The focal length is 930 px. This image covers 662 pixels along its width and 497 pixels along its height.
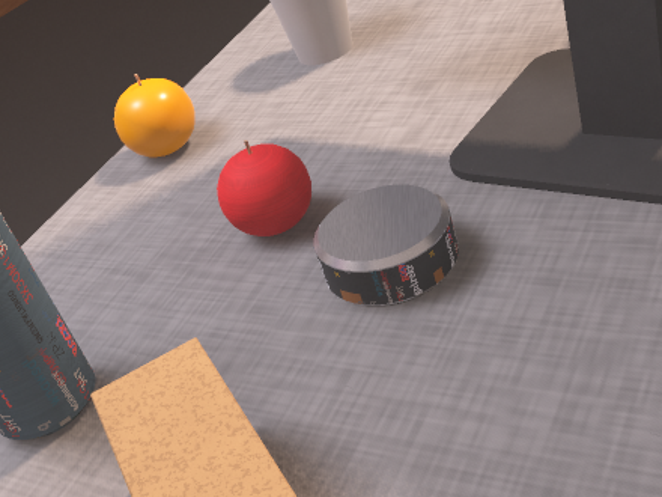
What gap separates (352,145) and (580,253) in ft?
0.77

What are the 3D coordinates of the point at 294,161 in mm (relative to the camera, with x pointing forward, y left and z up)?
(628, 25, 58)

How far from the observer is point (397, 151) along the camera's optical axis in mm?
696

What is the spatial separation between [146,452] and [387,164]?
33.7 centimetres

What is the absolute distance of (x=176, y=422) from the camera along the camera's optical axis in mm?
420

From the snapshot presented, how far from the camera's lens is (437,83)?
76.5 cm

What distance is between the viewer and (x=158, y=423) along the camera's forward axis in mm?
423

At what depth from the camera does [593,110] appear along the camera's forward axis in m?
0.61

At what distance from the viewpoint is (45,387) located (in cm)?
52.6

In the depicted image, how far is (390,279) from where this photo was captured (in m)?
0.54

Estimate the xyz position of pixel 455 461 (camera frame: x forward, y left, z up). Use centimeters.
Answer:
(44.8, -5.9, -10.2)

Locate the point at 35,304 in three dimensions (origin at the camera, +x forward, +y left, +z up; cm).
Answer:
(51.4, 16.6, -3.2)

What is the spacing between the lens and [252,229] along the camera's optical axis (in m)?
0.63

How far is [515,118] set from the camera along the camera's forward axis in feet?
2.19
